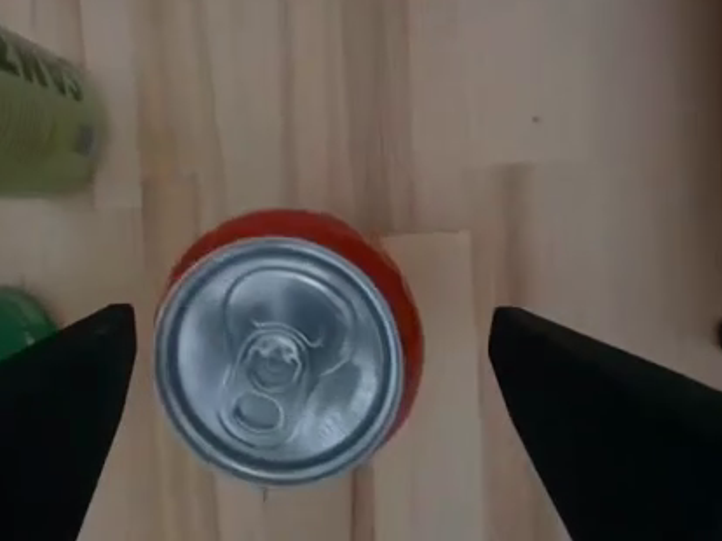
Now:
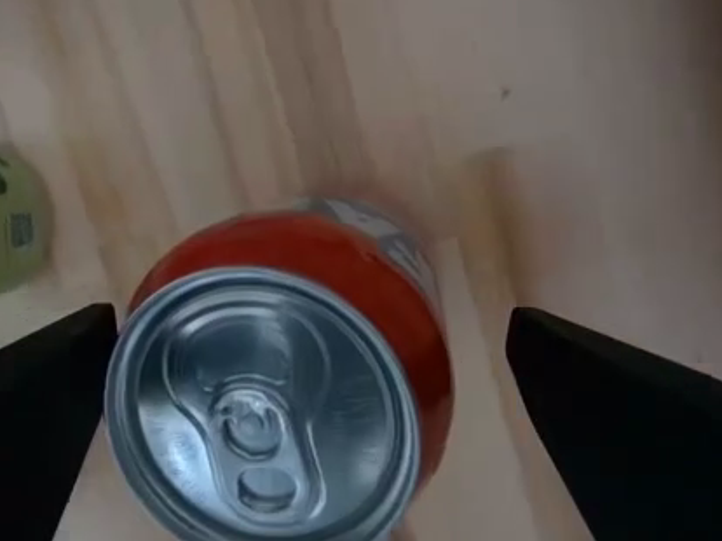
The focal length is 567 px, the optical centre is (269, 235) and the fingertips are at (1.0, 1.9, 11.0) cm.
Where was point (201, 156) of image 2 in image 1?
[262, 118]
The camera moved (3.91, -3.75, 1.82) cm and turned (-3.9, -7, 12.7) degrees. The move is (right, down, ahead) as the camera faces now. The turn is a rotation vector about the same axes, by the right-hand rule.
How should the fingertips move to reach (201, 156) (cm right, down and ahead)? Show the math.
Same point in image 1: (262, 118)
Lens distortion: small
Corrected for the turn = (262, 118) rotated by (3.9, 7, -12.7) degrees = (301, 74)
Shift in x = 301 − 201 = 100 px
Pixels from centre = 301 − 269 = 32 px
Depth = (focal length × move right − pixels from centre × move ahead) ÷ shift = (567 × 3.91 − 32 × 1.82) ÷ 100 = (2216.97 − 58.24) ÷ 100 = 2158.73 ÷ 100 = 21.6 cm
Right of the camera = (x − centre x) × depth ÷ focal length = (201 − 269) × 21.6 ÷ 567 = -2.6 cm
Down from the camera = (y − centre y) × depth ÷ focal length = (156 − 235) × 21.6 ÷ 567 = -3.0 cm
Offset = (right, down, depth) − fingertips = (-2.6, -3.0, 21.6) − (1.0, 1.9, 11.0) = (-3.6, -4.9, 10.6) cm
Is that point where the fingertips would close? no
